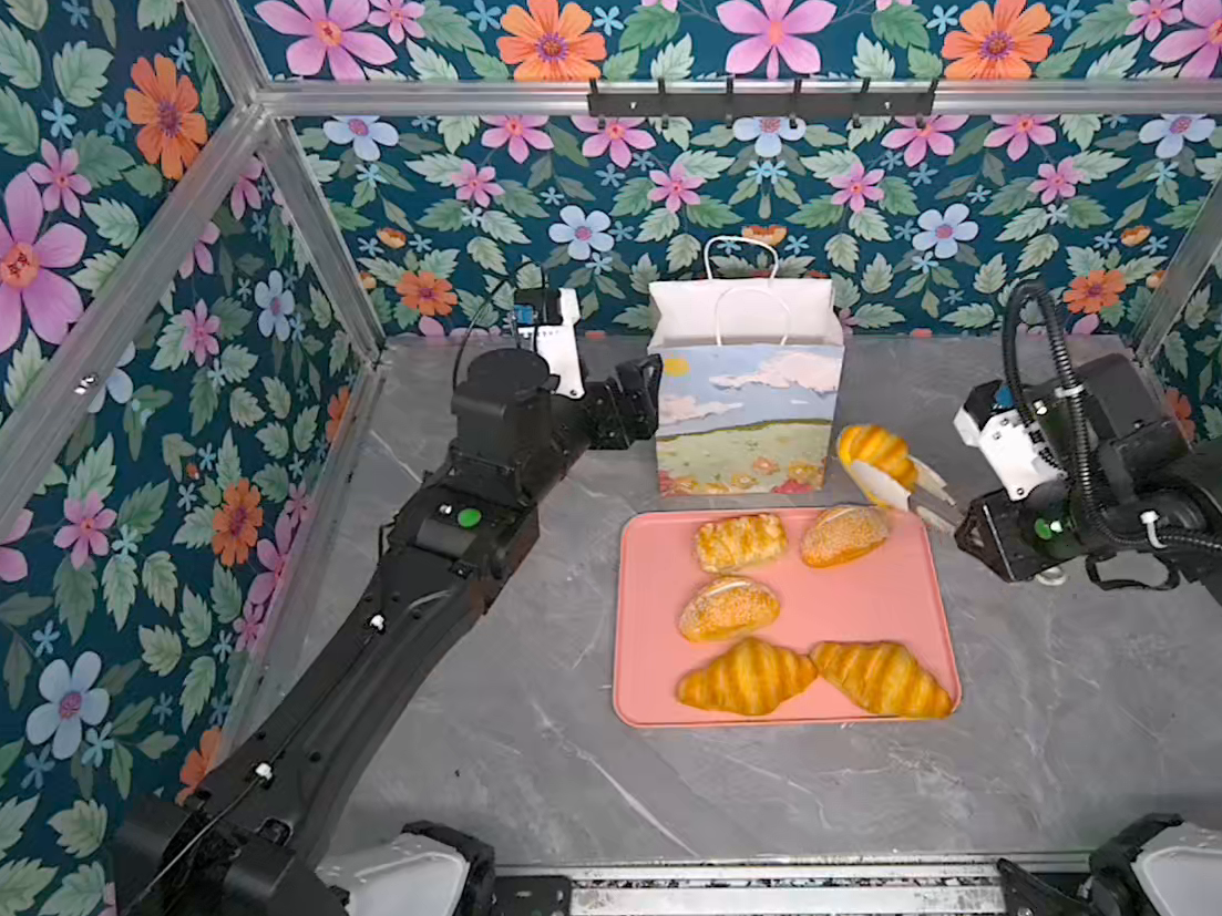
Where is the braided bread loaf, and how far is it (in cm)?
(725, 545), 96.3 cm
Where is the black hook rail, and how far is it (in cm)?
(730, 101), 92.3 cm
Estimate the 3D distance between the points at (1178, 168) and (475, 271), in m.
0.960
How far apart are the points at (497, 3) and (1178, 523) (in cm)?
82.7
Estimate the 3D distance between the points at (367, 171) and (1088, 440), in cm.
92.6
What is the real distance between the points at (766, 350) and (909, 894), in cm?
55.1
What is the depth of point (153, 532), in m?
0.823
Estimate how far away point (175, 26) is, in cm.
83.8
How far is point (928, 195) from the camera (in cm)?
107.6
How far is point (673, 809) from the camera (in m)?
0.828
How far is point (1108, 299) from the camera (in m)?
1.214
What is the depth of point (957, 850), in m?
0.806
